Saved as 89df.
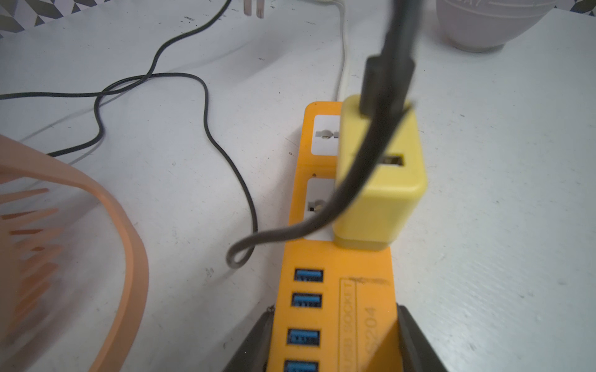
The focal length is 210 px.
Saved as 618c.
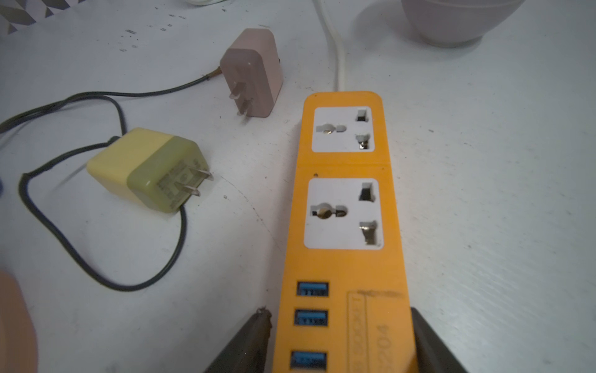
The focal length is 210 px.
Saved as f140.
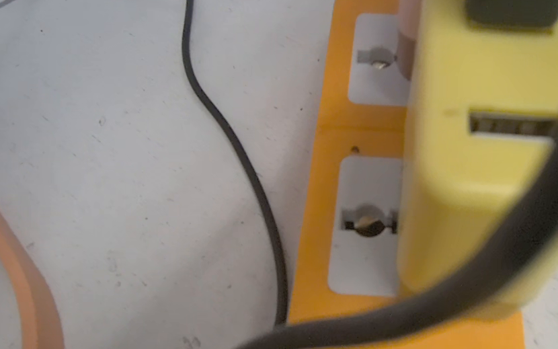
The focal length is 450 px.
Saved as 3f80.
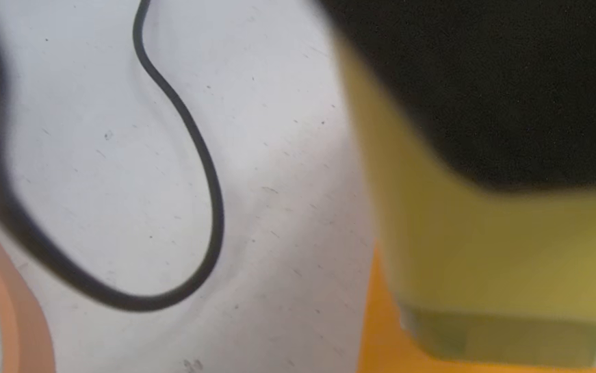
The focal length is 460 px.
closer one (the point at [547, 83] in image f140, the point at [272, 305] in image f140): the point at [547, 83] in image f140
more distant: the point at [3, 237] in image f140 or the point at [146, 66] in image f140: the point at [146, 66] in image f140
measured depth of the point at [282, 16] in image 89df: 28.3 cm
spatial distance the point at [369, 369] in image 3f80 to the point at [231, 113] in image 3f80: 11.7 cm
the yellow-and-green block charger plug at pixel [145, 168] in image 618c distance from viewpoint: 11.6 cm
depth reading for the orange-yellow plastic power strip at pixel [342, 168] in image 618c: 10.9 cm
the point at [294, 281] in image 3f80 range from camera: 13.6 cm
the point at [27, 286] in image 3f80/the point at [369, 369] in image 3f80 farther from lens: the point at [27, 286] in image 3f80
